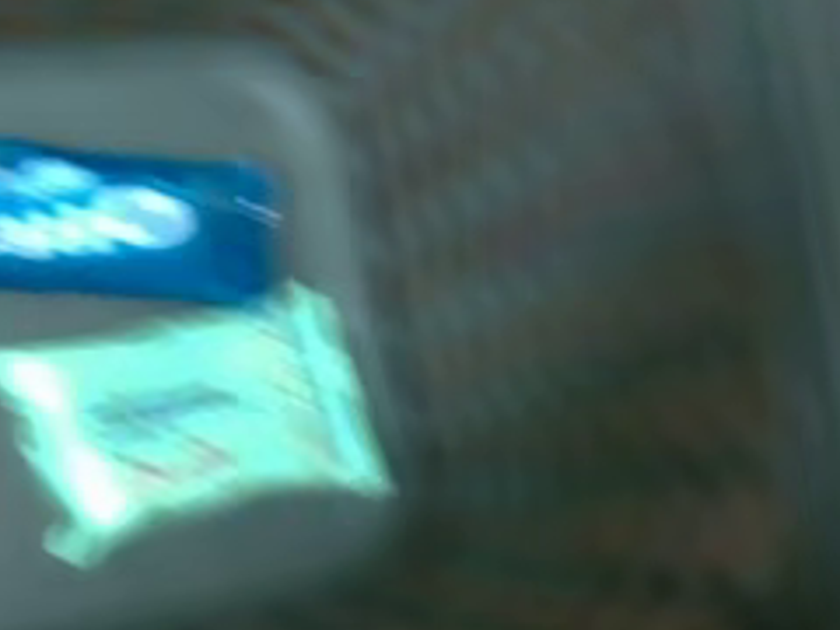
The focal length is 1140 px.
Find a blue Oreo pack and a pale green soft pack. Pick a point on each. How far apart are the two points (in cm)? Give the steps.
Blue Oreo pack: at (19, 215), depth ≈ 41.5 cm
Pale green soft pack: at (190, 414), depth ≈ 42.7 cm
Difference across the image ≈ 9.5 cm
Depth difference = 42.7 - 41.5 = 1.2 cm
Distance = √(difference across the image² + depth difference²) = √(9.5² + 1.2²) = 9.6 cm
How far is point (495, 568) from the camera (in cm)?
38.1
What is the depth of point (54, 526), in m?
0.431
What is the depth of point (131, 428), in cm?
41.8
